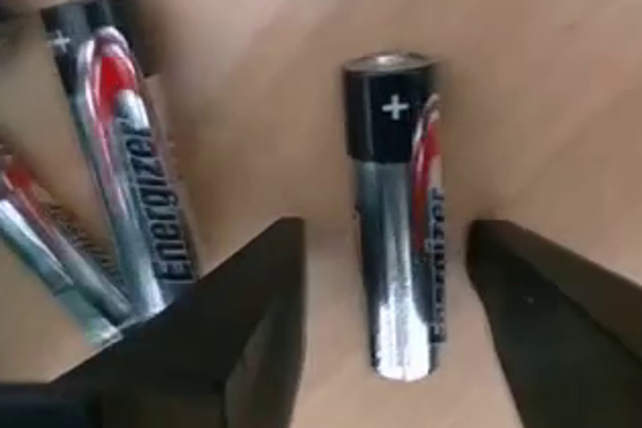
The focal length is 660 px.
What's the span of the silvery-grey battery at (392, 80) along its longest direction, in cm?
approx. 5.1 centimeters
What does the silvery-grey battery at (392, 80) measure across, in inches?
approx. 0.5 inches
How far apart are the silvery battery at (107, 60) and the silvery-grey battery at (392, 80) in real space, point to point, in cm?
approx. 4.0 centimeters
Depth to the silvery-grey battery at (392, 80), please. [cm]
approx. 9.0 centimeters
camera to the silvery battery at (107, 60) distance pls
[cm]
approx. 9.3 centimeters
